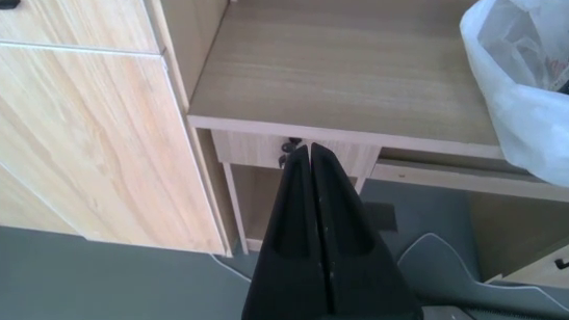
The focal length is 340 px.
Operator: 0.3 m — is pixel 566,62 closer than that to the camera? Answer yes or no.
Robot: No.
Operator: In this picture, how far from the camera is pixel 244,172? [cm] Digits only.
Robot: 89.8
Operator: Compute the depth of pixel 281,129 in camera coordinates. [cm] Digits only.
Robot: 55.3
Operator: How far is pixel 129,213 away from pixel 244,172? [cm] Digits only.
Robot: 31.6
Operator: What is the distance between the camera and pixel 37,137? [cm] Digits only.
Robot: 65.2
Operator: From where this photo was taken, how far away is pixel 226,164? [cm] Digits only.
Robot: 71.2
